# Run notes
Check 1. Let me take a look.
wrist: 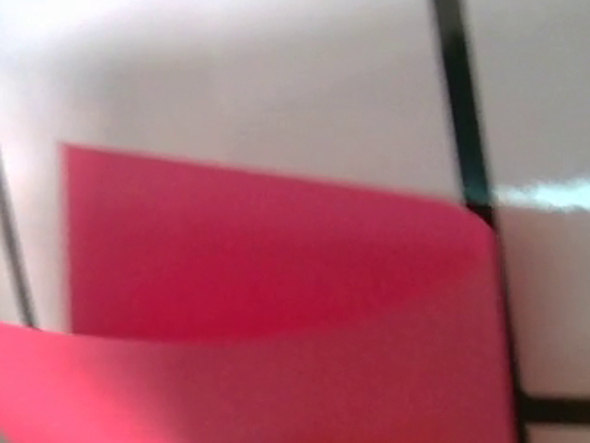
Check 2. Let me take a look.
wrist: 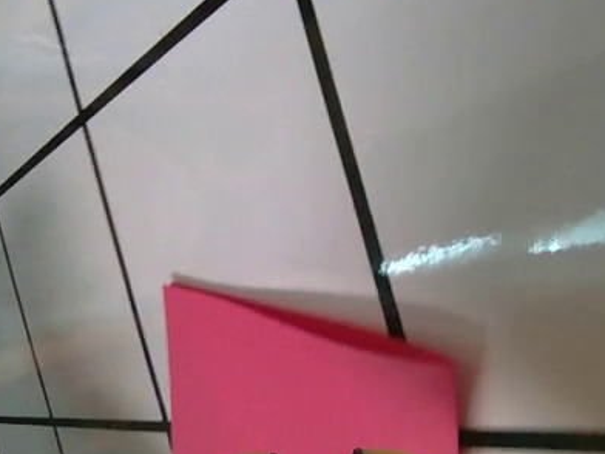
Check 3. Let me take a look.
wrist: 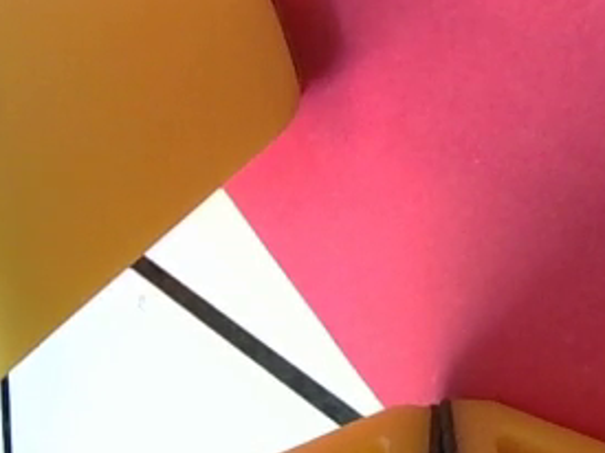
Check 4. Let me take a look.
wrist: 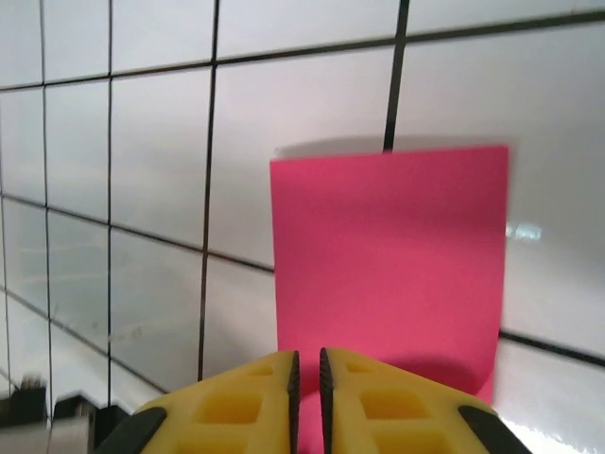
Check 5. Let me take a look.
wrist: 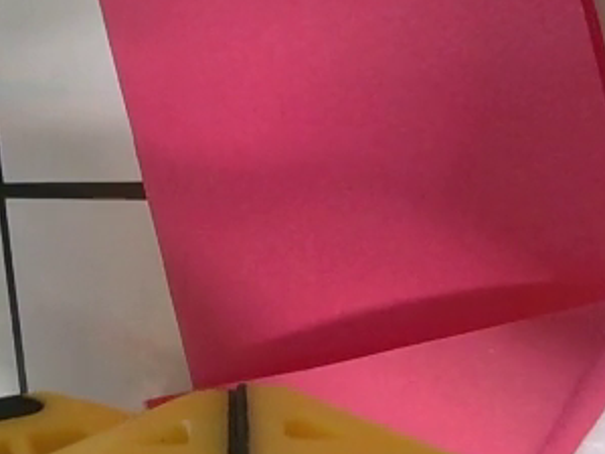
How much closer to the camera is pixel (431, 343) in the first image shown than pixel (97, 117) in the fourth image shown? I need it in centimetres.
16.3

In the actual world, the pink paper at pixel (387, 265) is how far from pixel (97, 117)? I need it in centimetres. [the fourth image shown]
22.9

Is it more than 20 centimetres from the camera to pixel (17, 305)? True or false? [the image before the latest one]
true

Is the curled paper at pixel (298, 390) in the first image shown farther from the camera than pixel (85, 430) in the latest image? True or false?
false

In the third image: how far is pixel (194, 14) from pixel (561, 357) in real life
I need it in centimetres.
4.7

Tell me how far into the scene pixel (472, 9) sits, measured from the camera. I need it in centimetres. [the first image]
9.0

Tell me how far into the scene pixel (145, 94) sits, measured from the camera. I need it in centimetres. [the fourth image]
22.6

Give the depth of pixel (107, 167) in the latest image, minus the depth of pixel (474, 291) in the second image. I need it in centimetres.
7.2

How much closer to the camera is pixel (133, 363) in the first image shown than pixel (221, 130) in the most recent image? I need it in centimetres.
2.2

